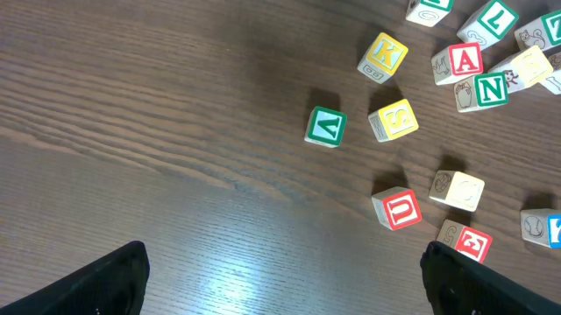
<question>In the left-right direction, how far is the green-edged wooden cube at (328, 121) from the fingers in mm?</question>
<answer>41 to the right</answer>
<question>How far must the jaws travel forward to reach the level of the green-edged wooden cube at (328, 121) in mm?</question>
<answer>175</answer>
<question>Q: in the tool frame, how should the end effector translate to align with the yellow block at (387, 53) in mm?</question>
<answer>96 to the right; 44 up</answer>
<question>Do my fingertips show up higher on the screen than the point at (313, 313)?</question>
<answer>yes</answer>
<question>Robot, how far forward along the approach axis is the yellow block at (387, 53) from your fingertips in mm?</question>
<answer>205</answer>
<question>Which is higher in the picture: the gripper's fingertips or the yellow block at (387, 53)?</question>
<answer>the yellow block at (387, 53)</answer>
